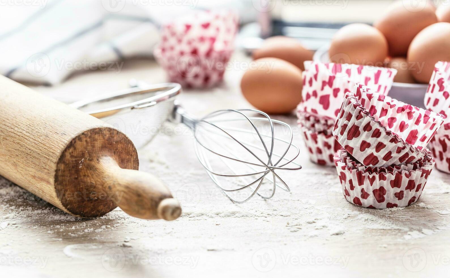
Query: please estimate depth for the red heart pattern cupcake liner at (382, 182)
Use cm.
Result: 42.6 cm, roughly.
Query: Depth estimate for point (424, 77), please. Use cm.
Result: Close to 51.3 cm.
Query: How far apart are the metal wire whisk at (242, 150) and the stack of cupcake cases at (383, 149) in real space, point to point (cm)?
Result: They're about 15.2 cm apart.
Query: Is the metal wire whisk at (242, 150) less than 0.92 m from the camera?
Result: Yes
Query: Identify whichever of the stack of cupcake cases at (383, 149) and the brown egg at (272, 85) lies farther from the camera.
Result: The brown egg sits farther back.
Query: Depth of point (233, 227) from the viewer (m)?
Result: Roughly 0.425 m.
